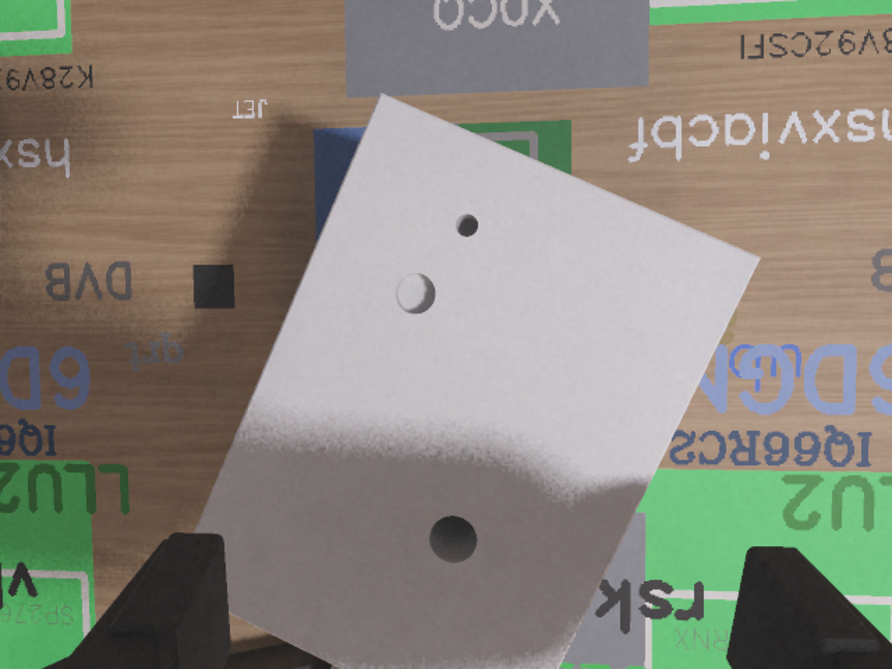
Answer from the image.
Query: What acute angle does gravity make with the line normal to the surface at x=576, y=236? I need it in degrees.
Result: 0 deg.
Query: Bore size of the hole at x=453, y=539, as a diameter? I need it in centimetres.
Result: 0.9 cm.
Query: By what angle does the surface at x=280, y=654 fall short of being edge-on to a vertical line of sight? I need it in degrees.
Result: 0 deg.
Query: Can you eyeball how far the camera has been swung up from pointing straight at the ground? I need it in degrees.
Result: 6 deg.
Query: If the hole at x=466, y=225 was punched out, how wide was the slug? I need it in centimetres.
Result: 0.4 cm.
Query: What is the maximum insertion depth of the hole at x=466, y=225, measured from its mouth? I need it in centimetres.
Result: 0.8 cm.
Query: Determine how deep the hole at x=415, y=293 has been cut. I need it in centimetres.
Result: 0.4 cm.
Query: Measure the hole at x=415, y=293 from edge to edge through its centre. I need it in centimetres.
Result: 0.8 cm.
